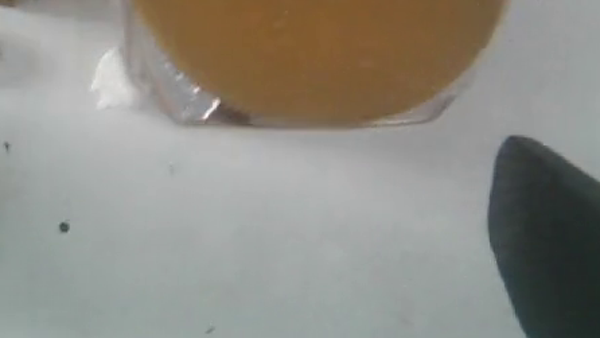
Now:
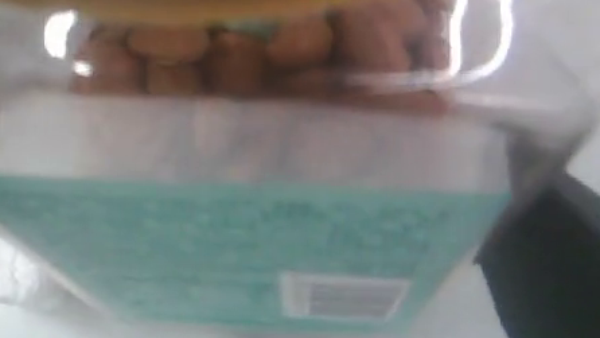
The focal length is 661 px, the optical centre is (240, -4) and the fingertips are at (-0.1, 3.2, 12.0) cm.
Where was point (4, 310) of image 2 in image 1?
[114, 113]
